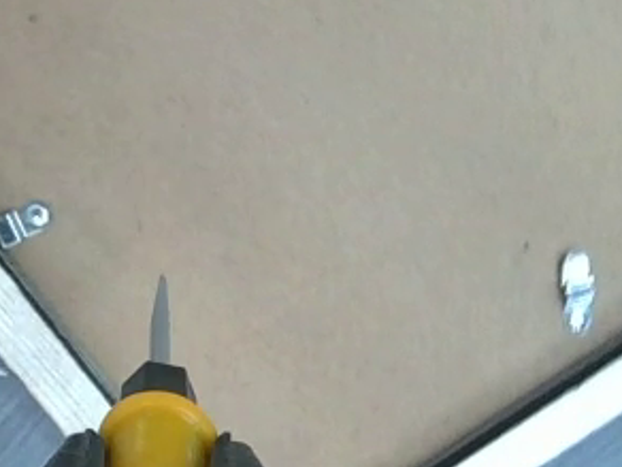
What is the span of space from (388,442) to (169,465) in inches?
6.12

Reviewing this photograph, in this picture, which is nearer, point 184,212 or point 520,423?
point 184,212

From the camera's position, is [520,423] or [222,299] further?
[520,423]

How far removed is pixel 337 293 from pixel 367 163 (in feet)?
0.12

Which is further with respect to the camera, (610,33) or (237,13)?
(610,33)

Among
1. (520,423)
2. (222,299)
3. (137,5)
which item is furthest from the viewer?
(520,423)

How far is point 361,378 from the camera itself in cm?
26.3

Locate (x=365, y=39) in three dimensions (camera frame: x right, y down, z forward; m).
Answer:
(0.012, -0.048, 0.244)

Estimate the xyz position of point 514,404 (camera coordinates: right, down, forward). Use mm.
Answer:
(58, 50, 275)

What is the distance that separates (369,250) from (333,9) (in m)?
0.06

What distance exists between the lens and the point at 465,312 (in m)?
0.26

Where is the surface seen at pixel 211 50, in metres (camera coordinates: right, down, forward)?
(-0.026, -0.046, 0.237)

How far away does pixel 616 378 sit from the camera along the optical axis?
0.28 metres

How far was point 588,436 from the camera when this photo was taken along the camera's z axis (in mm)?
286

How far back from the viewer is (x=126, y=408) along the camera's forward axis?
0.442 feet

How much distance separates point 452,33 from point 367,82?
0.96 inches

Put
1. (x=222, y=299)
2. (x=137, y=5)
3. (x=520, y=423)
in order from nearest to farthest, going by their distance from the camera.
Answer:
(x=137, y=5) < (x=222, y=299) < (x=520, y=423)

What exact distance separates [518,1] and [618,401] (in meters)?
0.12

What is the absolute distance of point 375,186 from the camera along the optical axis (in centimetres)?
25.2

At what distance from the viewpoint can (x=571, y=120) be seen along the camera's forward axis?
259mm

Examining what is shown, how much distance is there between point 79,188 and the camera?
241mm

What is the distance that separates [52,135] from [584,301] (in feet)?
0.50

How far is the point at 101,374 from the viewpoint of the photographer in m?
0.25
